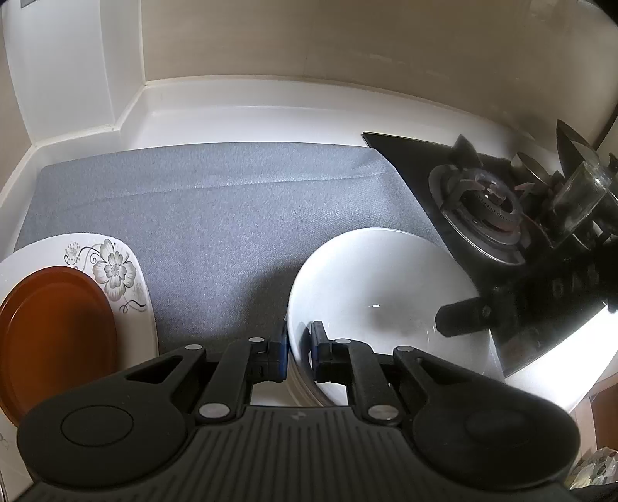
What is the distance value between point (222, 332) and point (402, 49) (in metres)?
0.535

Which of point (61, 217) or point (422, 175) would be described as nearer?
point (61, 217)

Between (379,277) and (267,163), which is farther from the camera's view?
(267,163)

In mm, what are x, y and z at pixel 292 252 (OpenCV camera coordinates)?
(-8, -6, 278)

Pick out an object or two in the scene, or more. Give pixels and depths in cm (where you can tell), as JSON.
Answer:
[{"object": "brown plate", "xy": [54, 340]}, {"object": "floral white plate", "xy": [116, 270], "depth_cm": 20.3}, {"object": "white bowl", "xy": [386, 294], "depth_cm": 18.4}, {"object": "grey mat", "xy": [231, 216], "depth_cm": 29.0}, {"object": "white kitchen counter", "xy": [247, 116], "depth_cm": 42.2}]

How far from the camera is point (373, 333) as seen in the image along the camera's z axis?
7.25 inches

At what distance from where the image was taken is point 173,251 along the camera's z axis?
254mm

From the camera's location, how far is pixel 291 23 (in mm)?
339

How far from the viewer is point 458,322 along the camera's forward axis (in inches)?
5.50

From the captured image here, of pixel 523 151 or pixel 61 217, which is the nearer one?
pixel 61 217

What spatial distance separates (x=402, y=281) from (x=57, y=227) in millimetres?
346

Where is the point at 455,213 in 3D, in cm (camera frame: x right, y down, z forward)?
(21.4, -6.3, 35.4)

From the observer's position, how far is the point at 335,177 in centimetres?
35.3

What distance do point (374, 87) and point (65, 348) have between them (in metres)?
0.594

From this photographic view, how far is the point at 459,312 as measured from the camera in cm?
13.9

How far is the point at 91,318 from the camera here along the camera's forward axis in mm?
185

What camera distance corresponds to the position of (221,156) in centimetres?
33.7

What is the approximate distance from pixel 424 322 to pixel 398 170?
11.23 inches
